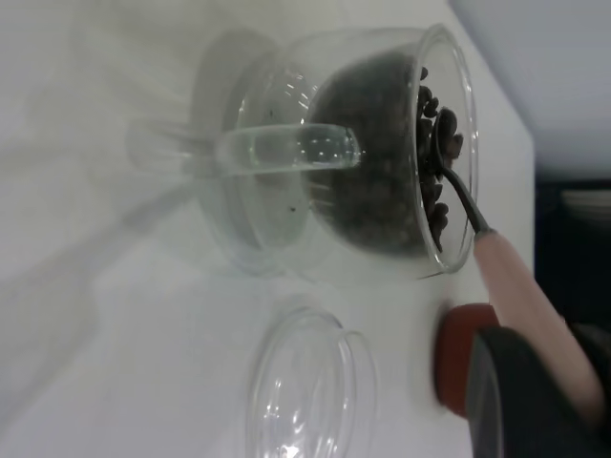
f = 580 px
> Looking at this photo, what's the depth of the spot at pixel (x=477, y=41)? Answer in a sentence.
Seen from the camera, the spot at pixel (x=477, y=41) lies at a depth of 23.8 inches.
> How long would a straight line from the spot at pixel (x=161, y=321) to the spot at pixel (x=528, y=159) be? Answer in a sentence.
The direct distance between the spot at pixel (x=161, y=321) and the spot at pixel (x=528, y=159) works out to 33.0 inches.
> Is the spot at pixel (x=403, y=179) more in the foreground than the spot at pixel (x=528, y=159)? (yes/no)
Yes
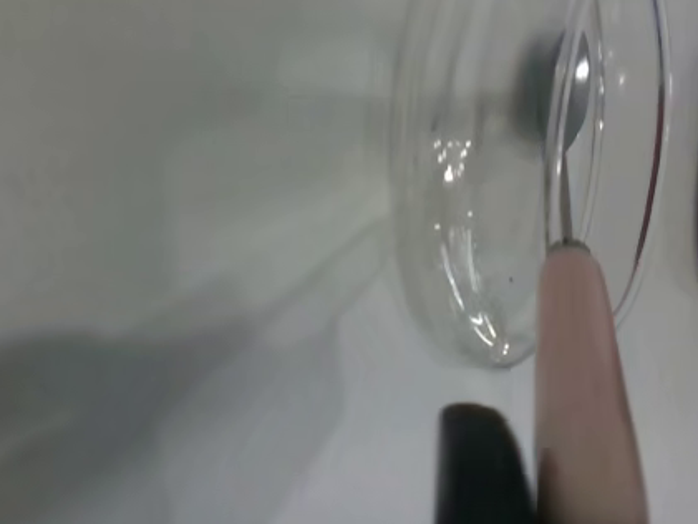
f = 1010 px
> Looking at this photo, what's the depth of the spot at pixel (x=362, y=513)? Answer in a sentence.
Seen from the camera, the spot at pixel (x=362, y=513) lies at a depth of 6.8 inches.
> How long would a straight line from the spot at pixel (x=108, y=418) to the spot at pixel (x=562, y=146) be? Answer in a sentence.
The direct distance between the spot at pixel (x=108, y=418) and the spot at pixel (x=562, y=146) works out to 6.1 inches.
> Is the spot at pixel (x=108, y=418) more in the foreground than the spot at pixel (x=370, y=435)? (yes/no)
Yes
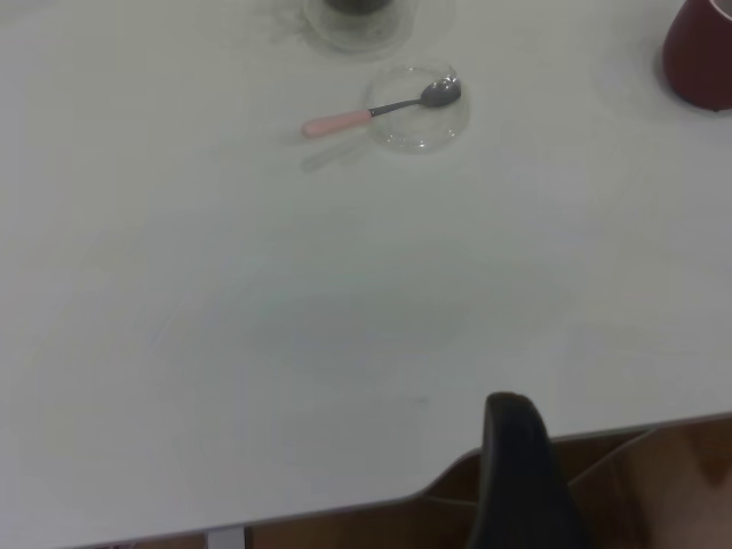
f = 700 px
> Looking at this photo, what's the depth of the spot at pixel (x=145, y=486)? Answer in a sentence.
Seen from the camera, the spot at pixel (x=145, y=486) lies at a depth of 17.9 inches.
> How long would a straight line from the spot at pixel (x=166, y=260) to the spot at pixel (x=402, y=420) be? Answer in a sentence.
The direct distance between the spot at pixel (x=166, y=260) and the spot at pixel (x=402, y=420) works out to 8.4 inches.
> Is the spot at pixel (x=402, y=420) more in the foreground than the spot at pixel (x=627, y=151)? (yes/no)
Yes
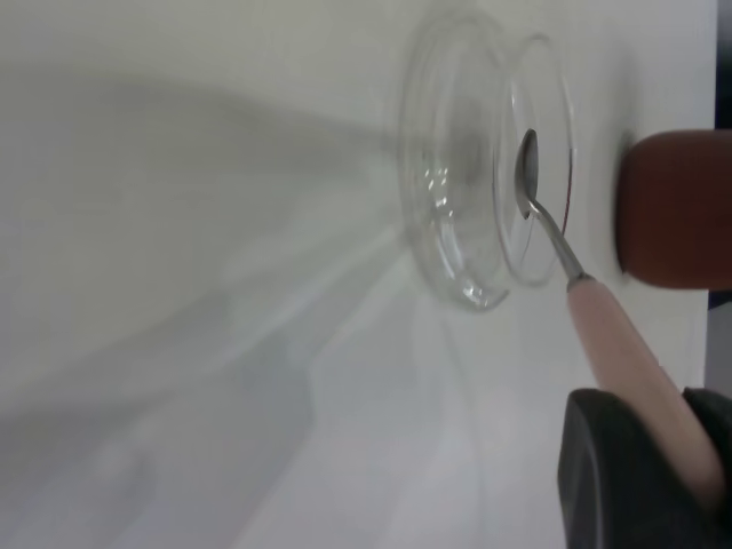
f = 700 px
> Looking at this photo, what's the depth of the spot at pixel (x=55, y=204)? Answer in a sentence.
Seen from the camera, the spot at pixel (x=55, y=204) lies at a depth of 4.1 inches.
> How long would a straight line from the spot at pixel (x=169, y=523) to the spot at pixel (x=55, y=204) be? Answer in a sentence.
The direct distance between the spot at pixel (x=169, y=523) and the spot at pixel (x=55, y=204) works out to 2.3 inches.
> Is the spot at pixel (x=485, y=428) more in the foreground than the spot at pixel (x=169, y=523)? (yes/no)
No
